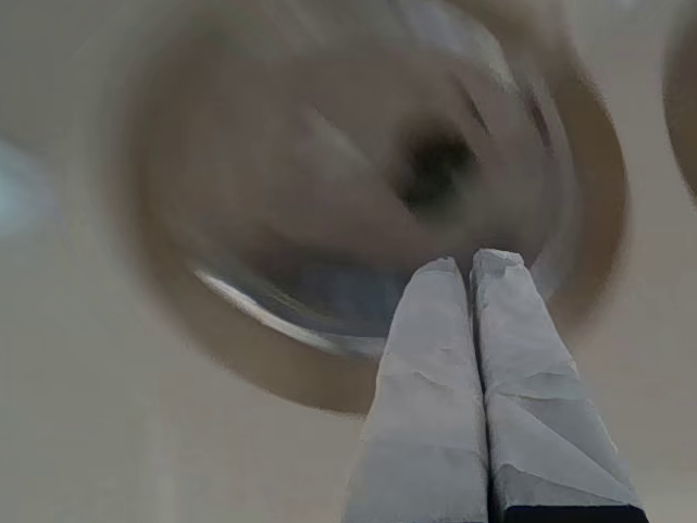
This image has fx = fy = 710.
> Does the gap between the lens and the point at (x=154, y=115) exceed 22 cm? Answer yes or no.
yes
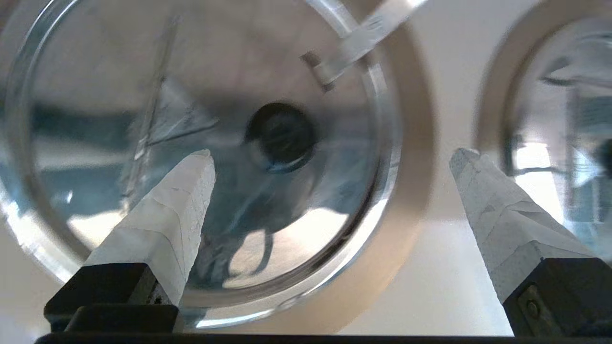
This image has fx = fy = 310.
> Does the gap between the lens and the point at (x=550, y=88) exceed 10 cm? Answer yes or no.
yes
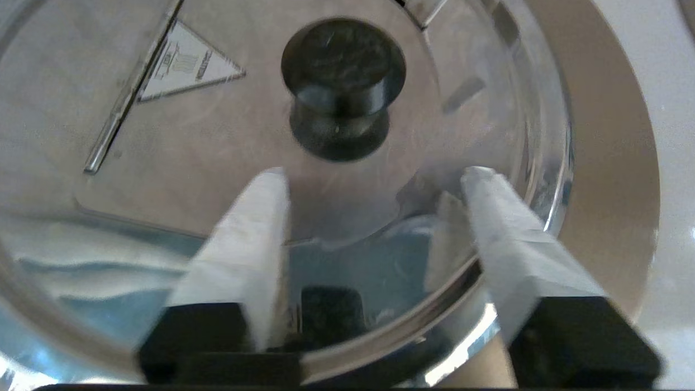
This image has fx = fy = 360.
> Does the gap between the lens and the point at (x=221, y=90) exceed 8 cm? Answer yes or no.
yes
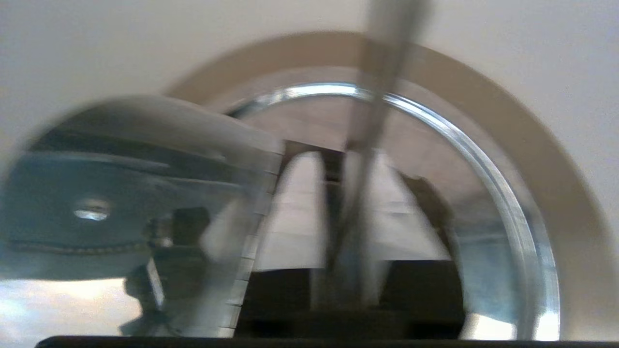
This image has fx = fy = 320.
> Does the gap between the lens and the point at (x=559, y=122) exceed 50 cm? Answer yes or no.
no
